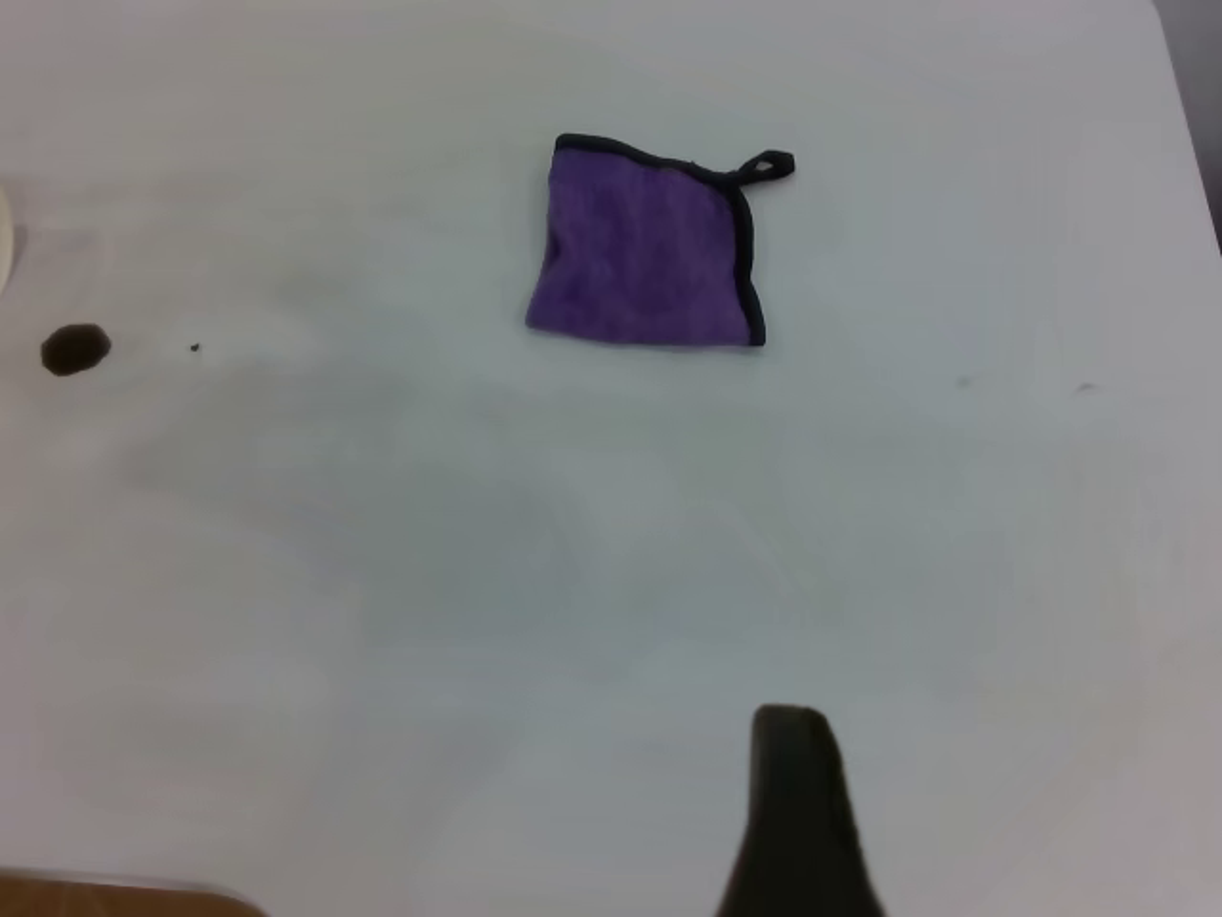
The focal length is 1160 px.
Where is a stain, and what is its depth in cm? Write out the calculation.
Position in the image: (73, 348)
Edge pixels: (41, 350), (109, 350)
Apparent size = 109 − 41 = 68 px
Real size ≈ 3.2 cm
Distance from the camera = focal length × real size / apparent size = 1160 × 3.2 / 68 = 54.6 cm
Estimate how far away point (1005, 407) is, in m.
0.559
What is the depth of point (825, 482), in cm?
53.5
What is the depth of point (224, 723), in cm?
47.1
